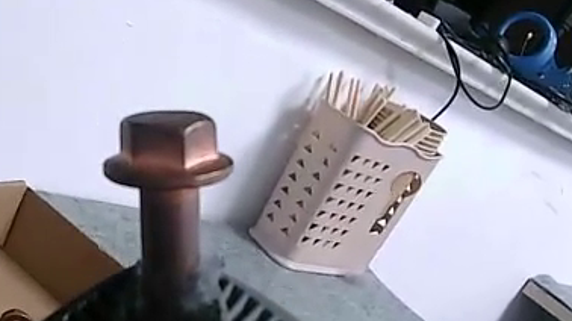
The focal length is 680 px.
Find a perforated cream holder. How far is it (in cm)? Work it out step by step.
Location: (348, 183)
Endpoints: (305, 270), (376, 134)
Span in pixels = √((376 - 305)² + (270 - 134)²) = 153 px
Actual span ≈ 15.0 cm
Distance from the camera = focal length × actual span / span in pixels = 680 × 15.0 / 153 = 66.7 cm
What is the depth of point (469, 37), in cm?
75.7
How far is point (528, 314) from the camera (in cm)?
118.0
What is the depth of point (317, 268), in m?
0.684
